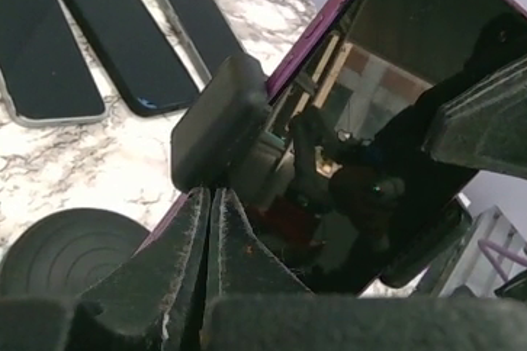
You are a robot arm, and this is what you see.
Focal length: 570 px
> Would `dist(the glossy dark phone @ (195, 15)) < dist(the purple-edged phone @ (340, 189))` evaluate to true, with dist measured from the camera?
no
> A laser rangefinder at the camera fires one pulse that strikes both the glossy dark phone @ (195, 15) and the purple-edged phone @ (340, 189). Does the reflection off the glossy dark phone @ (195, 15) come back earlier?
no
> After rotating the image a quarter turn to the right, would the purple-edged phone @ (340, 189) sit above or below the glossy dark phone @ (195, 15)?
below
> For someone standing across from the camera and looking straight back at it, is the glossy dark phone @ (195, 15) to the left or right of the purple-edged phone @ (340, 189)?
right
